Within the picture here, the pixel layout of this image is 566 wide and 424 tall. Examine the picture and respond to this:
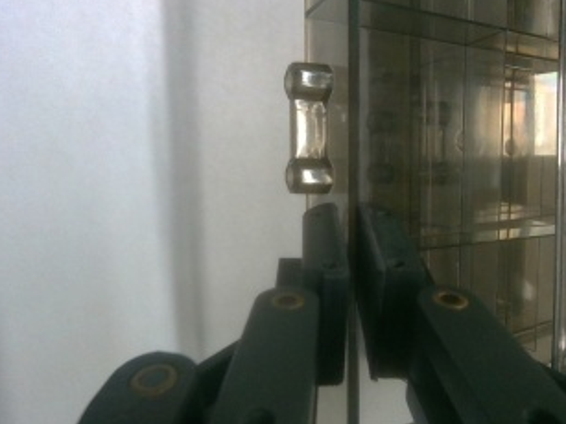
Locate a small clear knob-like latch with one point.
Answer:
[308, 128]

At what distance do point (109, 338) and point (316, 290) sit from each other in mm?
130

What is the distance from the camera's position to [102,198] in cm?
16.7

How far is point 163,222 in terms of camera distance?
17.7 cm

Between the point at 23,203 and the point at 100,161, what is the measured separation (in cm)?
3.1

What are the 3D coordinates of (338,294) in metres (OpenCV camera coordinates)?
(0.011, 0.015, 0.075)

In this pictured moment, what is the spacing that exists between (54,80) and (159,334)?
0.365 feet

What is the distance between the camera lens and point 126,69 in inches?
6.53

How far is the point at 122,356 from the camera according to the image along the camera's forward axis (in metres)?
0.175

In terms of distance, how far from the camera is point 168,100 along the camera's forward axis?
173 millimetres

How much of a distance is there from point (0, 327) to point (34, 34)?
0.362ft

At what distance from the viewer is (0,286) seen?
0.515ft

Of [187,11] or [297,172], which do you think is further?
[187,11]

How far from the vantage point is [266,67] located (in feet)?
0.622

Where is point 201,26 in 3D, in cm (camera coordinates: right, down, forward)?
(-3.5, -8.1, 17.6)

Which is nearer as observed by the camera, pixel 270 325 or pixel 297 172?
pixel 270 325

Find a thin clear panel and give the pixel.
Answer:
(349, 128)

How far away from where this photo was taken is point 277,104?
0.633 ft
